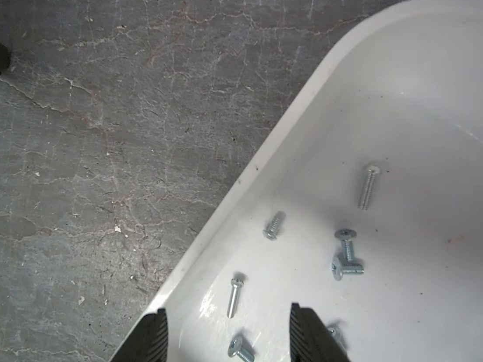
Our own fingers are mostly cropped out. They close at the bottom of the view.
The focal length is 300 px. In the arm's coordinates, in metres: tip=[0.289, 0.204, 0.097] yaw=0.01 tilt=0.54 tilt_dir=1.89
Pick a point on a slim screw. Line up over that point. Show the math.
Slim screw: pixel (236, 281)
Going straight down, the gripper lands at: (254, 264)
Gap right in the image ≈ -0.011 m
Gap up in the image ≈ -0.009 m
Image right, in the arm's axes = (cos(yaw), sin(yaw)) = (cos(0.01), sin(0.01)) = (1.000, 0.010)
Image up, in the arm's axes = (-sin(yaw), cos(yaw)) = (-0.010, 1.000)
Move = gap right × image right + gap up × image up = -0.011 × (1.000, 0.010) + (-0.009) × (-0.010, 1.000) = (-0.011, -0.009) m
Goal = tip + move = (0.289, 0.204) + (-0.011, -0.009) = (0.278, 0.195) m
Length of the move = √((-0.011)² + (-0.009)²) = 0.014 m
Lined up before the move (within 0.02 m)? 0.014 < 0.02, so yes
